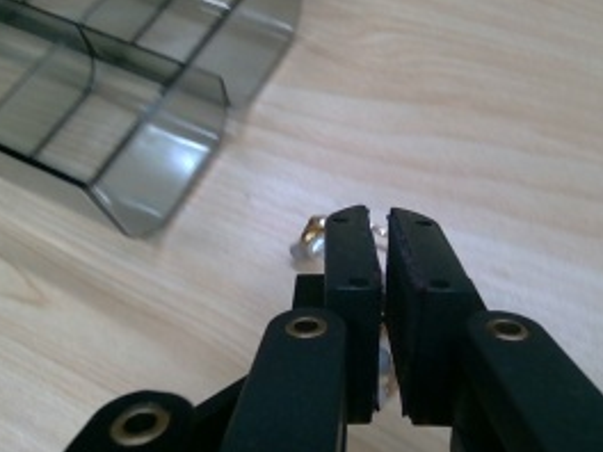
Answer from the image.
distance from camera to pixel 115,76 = 21.1 cm
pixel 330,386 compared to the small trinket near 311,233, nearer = pixel 330,386
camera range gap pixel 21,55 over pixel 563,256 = 5.3 cm
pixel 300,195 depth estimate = 18.2 cm
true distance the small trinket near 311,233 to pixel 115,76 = 11.0 cm
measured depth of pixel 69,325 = 16.5 cm
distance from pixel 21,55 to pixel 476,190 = 19.5 cm
